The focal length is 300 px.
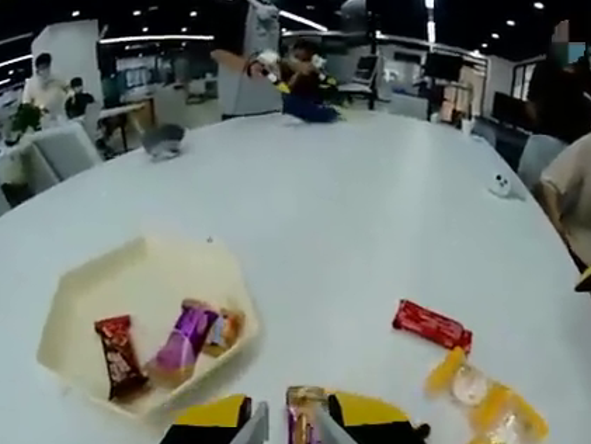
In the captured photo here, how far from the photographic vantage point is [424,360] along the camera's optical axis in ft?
0.733

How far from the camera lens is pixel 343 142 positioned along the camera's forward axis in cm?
88.6

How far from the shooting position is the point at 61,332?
196 mm

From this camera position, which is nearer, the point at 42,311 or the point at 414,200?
the point at 42,311

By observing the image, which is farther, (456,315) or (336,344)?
(456,315)

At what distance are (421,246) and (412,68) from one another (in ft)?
18.214

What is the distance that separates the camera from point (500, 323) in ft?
0.844

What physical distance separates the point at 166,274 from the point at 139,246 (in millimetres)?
50

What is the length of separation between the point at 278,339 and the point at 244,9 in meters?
1.402

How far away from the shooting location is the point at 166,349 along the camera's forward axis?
0.651ft

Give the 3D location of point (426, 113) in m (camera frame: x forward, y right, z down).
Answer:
(4.121, 2.027, -1.740)

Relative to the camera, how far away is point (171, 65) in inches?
179.15

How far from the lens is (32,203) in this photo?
20.25 inches

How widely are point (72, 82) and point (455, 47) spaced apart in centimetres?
634.4

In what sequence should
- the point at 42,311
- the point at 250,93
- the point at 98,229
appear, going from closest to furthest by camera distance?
1. the point at 42,311
2. the point at 98,229
3. the point at 250,93

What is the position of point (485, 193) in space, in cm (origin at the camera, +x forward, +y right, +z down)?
(61.1, 45.5, -8.2)

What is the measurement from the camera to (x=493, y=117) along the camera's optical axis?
2.876 metres

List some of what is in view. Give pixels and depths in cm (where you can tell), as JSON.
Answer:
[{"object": "tray", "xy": [80, 297], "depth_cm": 24.5}, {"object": "white table", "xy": [362, 235], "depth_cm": 40.6}, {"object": "brown-purple bar", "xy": [306, 443]}]
